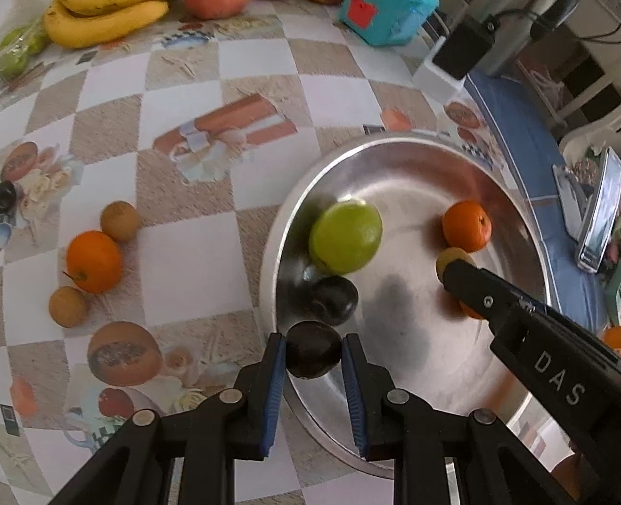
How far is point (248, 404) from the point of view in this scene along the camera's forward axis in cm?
7.2

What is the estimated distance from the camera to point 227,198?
0.180 metres

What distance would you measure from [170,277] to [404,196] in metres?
0.173

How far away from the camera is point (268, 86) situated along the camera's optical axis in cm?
21.0

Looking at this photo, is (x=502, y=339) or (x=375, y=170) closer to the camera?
(x=502, y=339)

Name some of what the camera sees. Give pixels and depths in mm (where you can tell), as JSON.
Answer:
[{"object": "steel bowl", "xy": [400, 155], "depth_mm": 193}, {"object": "dark plum", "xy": [4, 196]}, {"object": "charger block", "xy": [456, 56], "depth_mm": 211}, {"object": "teal box", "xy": [388, 4]}]

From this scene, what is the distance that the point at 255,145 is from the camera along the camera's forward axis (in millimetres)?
194

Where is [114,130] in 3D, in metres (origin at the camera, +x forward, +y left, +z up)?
(0.173, 0.152, 0.097)

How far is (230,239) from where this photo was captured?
6.87 inches

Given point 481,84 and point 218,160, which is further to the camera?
point 481,84

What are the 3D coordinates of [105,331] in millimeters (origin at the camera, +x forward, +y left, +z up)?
(142, 127, -47)

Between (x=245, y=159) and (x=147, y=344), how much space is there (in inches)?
5.37

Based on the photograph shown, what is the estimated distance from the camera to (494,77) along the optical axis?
0.325 metres

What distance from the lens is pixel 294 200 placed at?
15.4cm

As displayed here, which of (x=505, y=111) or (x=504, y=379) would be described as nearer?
(x=504, y=379)

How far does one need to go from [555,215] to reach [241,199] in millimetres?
366

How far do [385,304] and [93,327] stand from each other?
0.192 meters

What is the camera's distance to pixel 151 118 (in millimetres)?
182
